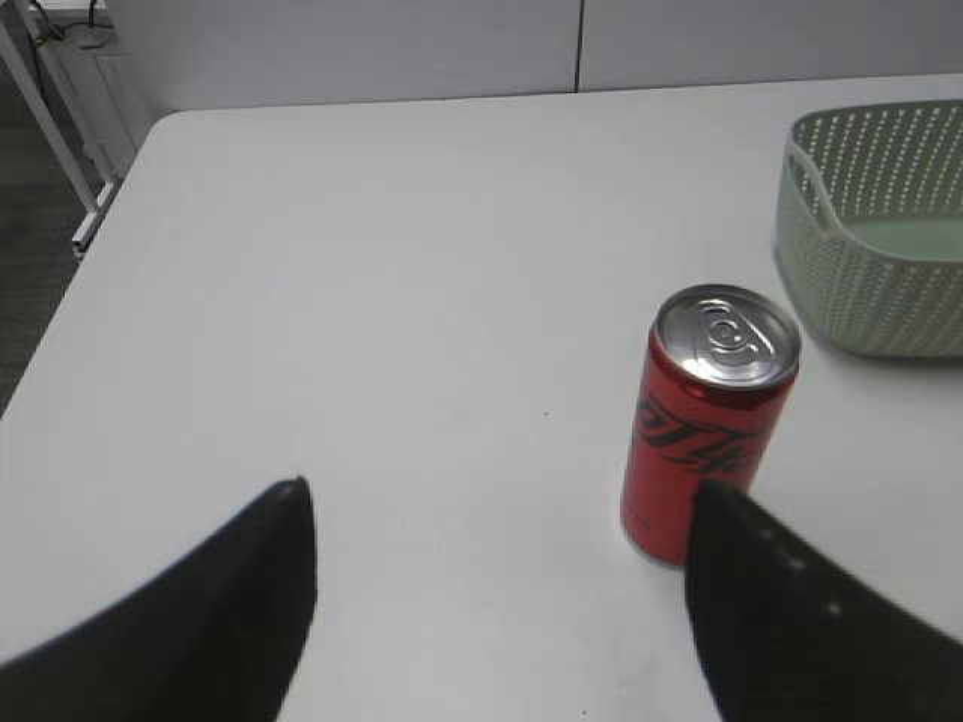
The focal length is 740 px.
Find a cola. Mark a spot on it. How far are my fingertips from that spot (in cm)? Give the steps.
Where the fingertips would meet: at (499, 539), depth ≈ 12.0 cm
Cola: at (707, 426), depth ≈ 27.8 cm
Ahead = object depth - fingertip depth = 27.8 - 12.0 = 15.8 cm
Right of the fingertips ≈ 8.1 cm
Down from the fingertips ≈ 0.0 cm
Straight-line distance = sqrt(ahead^2 + right^2 + down^2) = sqrt(15.8^2 + 8.1^2 + 0.0^2) = 17.8 cm
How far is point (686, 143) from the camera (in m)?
0.630
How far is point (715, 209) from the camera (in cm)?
56.8
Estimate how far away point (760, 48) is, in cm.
67.1
